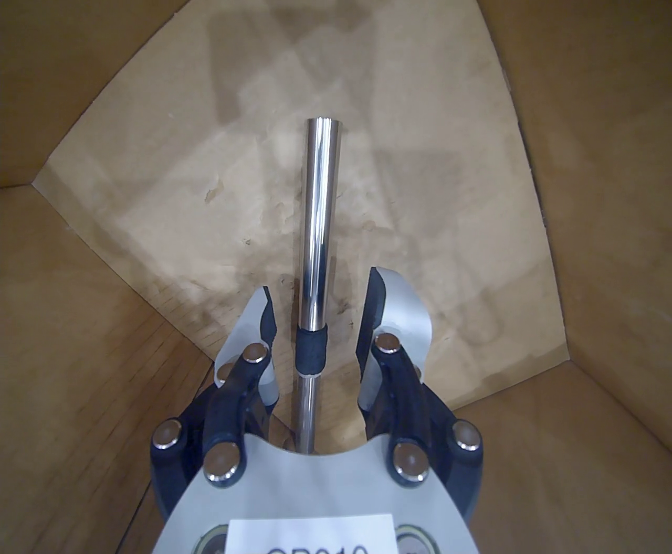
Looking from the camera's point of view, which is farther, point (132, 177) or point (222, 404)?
point (132, 177)

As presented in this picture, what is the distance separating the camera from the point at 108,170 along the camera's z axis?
0.404 ft

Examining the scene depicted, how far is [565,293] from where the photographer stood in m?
0.153

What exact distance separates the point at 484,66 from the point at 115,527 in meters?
0.246

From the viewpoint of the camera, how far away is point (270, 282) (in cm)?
15.4

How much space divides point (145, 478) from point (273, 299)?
0.102 m

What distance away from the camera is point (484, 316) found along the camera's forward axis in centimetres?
16.8

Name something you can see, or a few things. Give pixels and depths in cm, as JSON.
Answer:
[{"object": "shiny metal tube", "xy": [318, 221], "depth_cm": 12.6}]

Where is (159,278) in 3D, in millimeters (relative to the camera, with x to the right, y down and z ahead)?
(-101, -2, 150)

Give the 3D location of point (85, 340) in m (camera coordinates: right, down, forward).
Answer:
(-0.115, 0.027, 0.117)

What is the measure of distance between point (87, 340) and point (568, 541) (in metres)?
0.260

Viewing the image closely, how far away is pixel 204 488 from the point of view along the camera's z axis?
0.201ft

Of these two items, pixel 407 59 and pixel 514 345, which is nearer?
pixel 407 59

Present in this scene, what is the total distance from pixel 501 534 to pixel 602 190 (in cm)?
18.4

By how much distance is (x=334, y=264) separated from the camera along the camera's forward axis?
0.150 m

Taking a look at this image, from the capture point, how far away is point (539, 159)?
11.5 centimetres

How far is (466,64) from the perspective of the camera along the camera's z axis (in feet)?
0.344

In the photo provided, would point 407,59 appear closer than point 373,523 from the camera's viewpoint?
No
